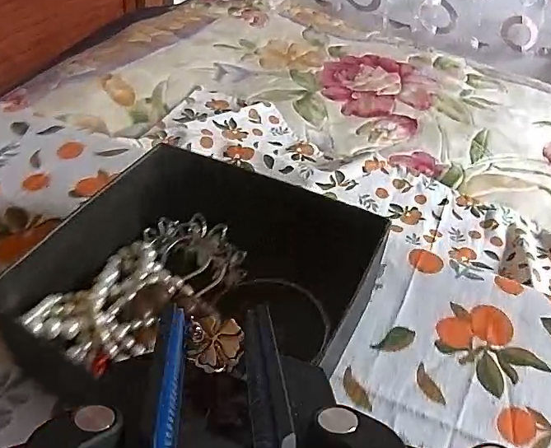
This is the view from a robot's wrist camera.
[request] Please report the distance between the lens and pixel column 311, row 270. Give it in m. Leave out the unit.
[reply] 0.246
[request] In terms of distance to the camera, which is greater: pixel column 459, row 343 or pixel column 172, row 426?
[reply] pixel column 459, row 343
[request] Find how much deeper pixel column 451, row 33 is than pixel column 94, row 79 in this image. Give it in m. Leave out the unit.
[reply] 0.973
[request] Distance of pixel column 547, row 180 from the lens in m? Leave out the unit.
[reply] 0.827
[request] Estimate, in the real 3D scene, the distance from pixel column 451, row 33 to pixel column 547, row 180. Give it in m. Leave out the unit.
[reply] 1.234
